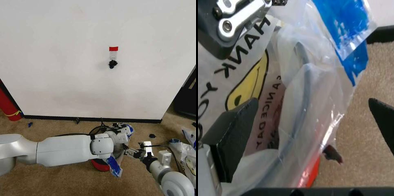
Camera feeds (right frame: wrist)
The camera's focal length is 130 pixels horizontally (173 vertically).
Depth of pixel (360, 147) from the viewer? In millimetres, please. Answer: 356 mm
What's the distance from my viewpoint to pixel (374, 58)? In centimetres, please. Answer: 44.8 cm
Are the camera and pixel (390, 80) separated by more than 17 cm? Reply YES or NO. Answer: YES
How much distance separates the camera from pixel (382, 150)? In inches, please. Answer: 13.3 in
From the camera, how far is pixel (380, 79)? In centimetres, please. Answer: 41.5 cm
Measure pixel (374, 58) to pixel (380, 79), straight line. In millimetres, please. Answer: 66 mm
